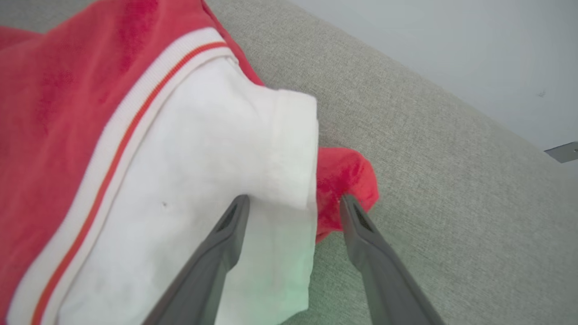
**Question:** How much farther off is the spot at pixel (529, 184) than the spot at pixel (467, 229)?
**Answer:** 25 millimeters.

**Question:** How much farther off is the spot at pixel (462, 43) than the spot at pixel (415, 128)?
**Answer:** 73 millimeters.

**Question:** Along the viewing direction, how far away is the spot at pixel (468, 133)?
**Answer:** 188 millimeters.

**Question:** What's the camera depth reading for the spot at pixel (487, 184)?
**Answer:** 173 millimeters.

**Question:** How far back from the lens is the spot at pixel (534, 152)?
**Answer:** 198 millimeters.

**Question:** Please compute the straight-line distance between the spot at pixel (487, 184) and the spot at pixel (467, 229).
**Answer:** 45 millimeters.

